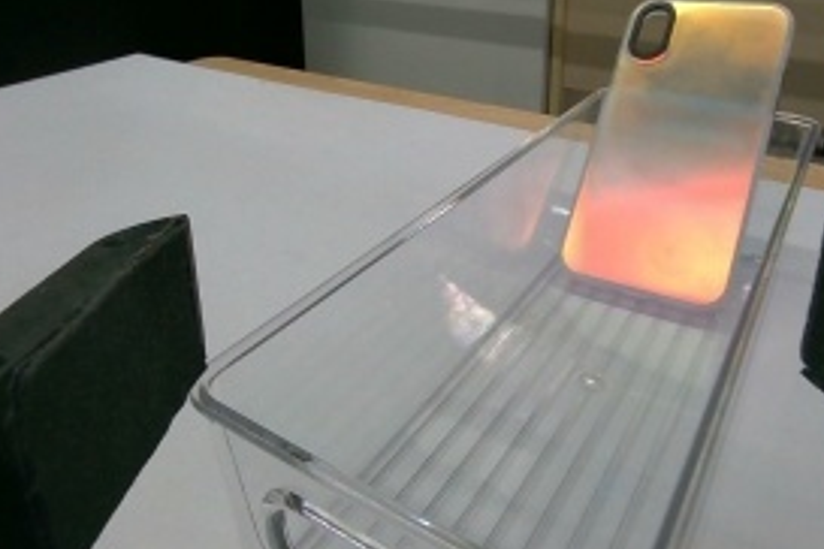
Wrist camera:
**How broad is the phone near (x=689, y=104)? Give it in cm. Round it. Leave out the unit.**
7

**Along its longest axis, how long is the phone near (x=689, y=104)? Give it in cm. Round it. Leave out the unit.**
14

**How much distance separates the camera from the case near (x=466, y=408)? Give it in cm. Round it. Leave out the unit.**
23

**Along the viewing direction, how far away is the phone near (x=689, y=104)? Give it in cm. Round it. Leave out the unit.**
29

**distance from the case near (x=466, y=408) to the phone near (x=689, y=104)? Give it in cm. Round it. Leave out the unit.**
17

